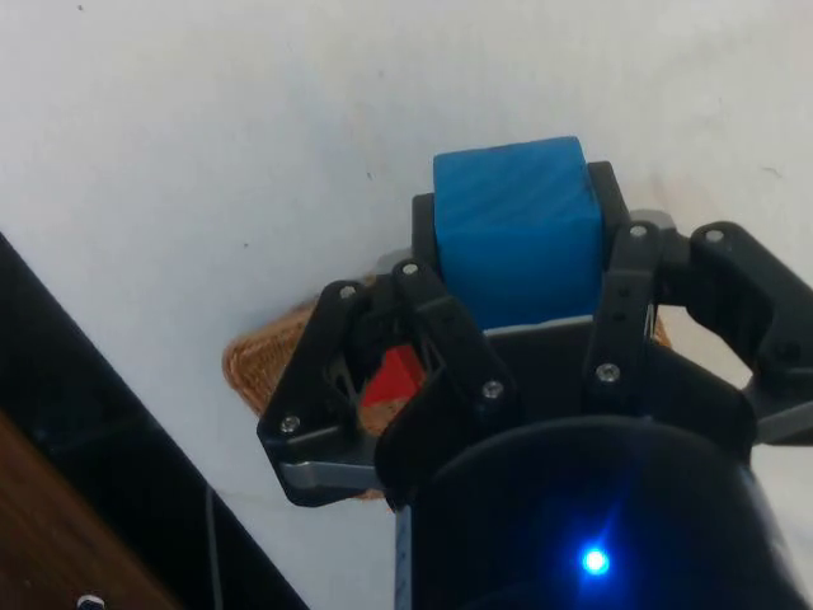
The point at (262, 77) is 0.0 cm above the tabletop.
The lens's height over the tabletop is 46.7 cm.
